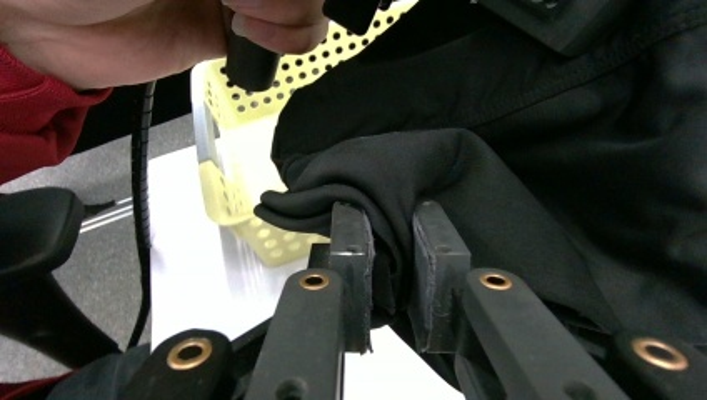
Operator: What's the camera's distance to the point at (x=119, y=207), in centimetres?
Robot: 125.4 cm
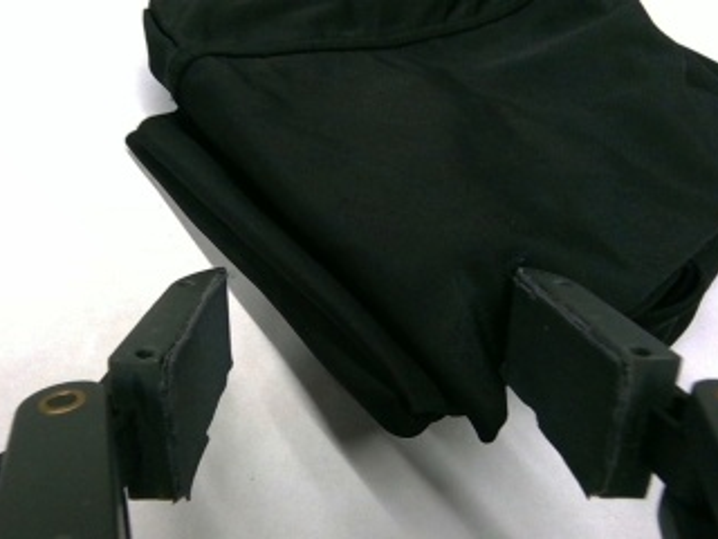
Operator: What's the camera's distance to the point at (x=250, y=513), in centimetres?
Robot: 10.0 cm
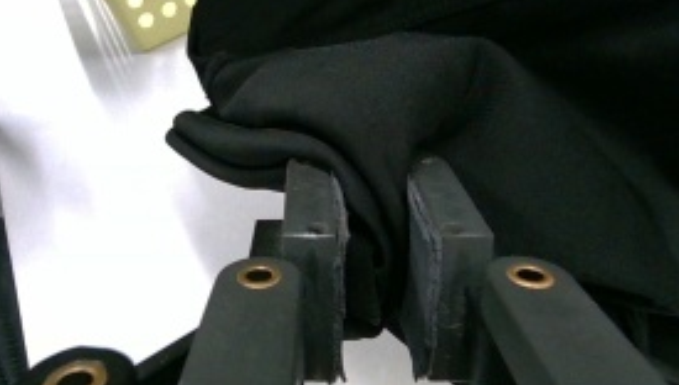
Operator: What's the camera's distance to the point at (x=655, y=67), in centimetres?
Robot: 13.1 cm
